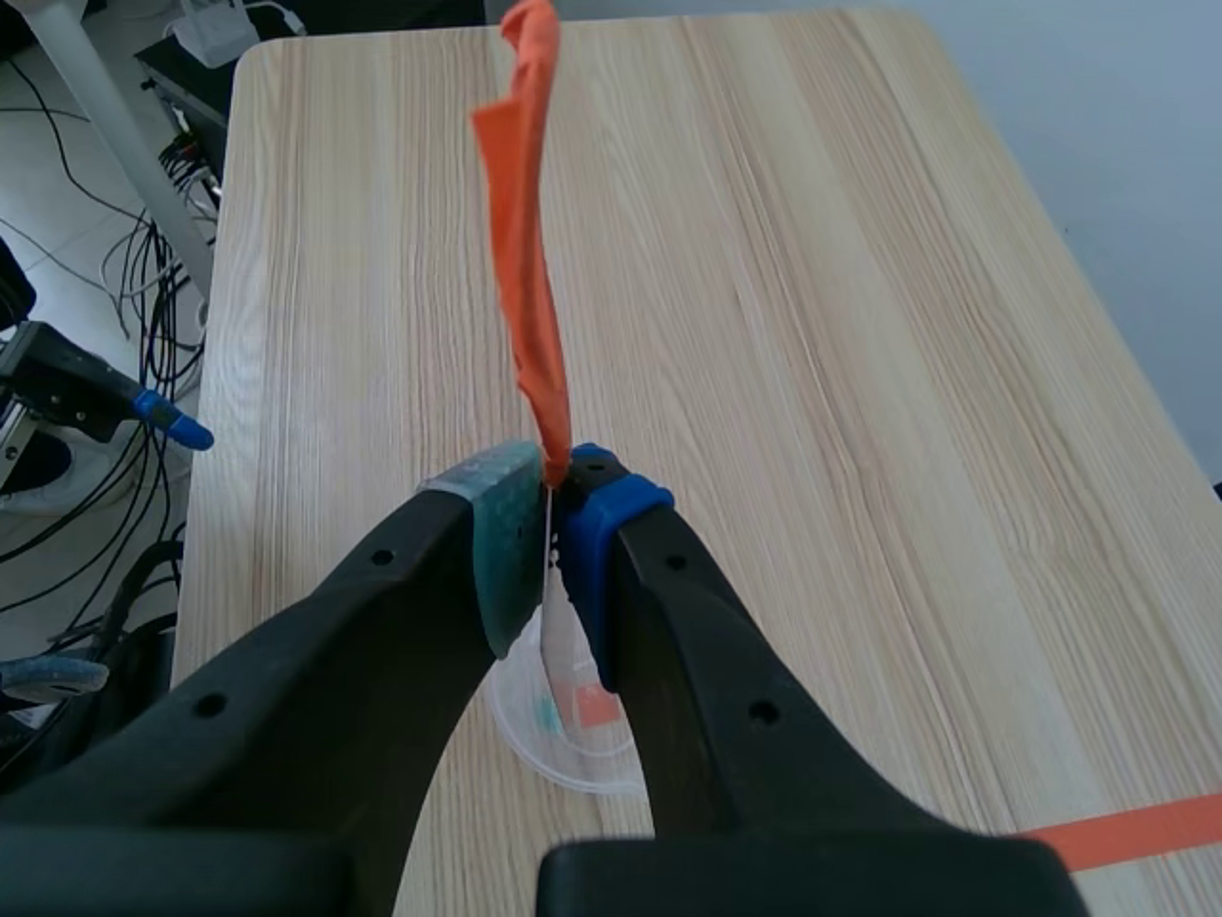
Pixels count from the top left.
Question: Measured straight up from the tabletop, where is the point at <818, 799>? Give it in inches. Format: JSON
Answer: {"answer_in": 13.0}

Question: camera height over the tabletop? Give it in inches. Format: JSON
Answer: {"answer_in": 15.5}

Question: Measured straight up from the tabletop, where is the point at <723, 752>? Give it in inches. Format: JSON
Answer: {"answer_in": 12.9}

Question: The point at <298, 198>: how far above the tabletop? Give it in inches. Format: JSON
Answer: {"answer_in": 0.0}

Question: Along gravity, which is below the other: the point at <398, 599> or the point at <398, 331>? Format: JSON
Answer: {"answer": "point at <398, 331>"}

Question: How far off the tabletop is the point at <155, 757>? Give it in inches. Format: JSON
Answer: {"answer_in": 12.9}

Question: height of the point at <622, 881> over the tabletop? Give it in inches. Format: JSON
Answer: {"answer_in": 13.5}

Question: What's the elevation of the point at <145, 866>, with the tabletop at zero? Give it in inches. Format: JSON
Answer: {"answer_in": 13.4}

